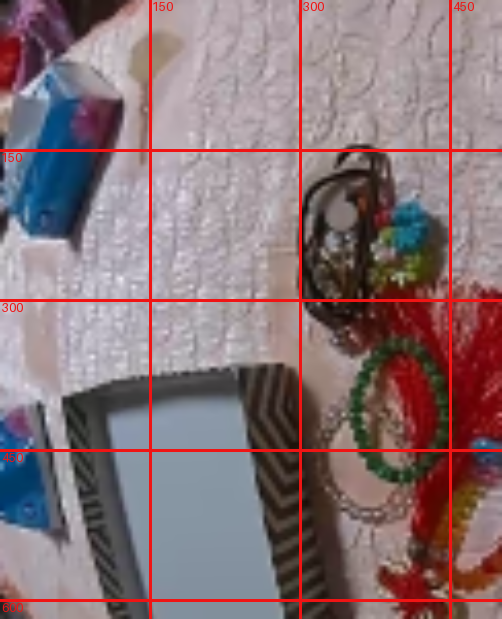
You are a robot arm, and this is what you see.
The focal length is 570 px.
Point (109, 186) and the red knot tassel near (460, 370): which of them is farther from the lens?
Point (109, 186)

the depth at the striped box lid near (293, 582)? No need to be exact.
Around 0.27 meters

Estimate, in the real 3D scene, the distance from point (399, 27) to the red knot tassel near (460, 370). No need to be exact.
Around 0.17 meters

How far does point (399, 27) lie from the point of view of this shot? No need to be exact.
Around 0.25 meters

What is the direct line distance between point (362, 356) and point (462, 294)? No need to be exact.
Around 0.06 meters

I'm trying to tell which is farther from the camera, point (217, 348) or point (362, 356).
Point (217, 348)

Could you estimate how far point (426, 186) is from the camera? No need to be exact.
Around 0.25 meters

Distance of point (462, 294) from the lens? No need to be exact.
Around 0.23 meters

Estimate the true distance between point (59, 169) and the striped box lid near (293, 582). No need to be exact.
Around 0.36 meters

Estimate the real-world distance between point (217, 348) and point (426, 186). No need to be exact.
Around 0.17 meters

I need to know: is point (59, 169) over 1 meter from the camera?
No

